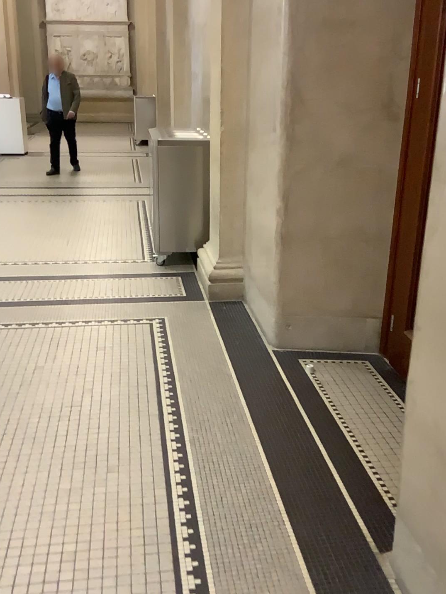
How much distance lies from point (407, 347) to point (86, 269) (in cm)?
252

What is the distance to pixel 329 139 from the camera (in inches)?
134

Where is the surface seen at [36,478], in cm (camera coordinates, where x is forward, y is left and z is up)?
(254, 72, -70)

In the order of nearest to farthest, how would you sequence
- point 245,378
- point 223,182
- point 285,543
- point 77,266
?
1. point 285,543
2. point 245,378
3. point 223,182
4. point 77,266

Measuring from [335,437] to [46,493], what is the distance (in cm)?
123

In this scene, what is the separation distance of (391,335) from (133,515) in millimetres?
1820

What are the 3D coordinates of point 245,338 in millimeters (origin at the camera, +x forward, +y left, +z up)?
(3937, -134, -246)

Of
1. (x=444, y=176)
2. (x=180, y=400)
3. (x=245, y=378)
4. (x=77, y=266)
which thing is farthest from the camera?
(x=77, y=266)

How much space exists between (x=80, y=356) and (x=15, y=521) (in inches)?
55.5

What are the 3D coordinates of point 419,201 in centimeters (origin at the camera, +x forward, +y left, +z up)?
(310, -92, 45)

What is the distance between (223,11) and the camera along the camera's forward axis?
4351 mm

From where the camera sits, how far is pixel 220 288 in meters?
4.70

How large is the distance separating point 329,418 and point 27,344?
71.1 inches

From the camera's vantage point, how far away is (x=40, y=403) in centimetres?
312

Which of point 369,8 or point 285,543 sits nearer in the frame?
point 285,543

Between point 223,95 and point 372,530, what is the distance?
10.4ft

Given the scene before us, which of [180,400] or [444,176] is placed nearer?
[444,176]

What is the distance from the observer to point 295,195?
3.49 m

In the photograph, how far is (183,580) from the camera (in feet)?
6.71

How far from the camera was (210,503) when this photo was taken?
7.95ft

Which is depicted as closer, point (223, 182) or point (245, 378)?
point (245, 378)

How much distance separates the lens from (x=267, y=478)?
2583 millimetres

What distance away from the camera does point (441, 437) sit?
1.71m
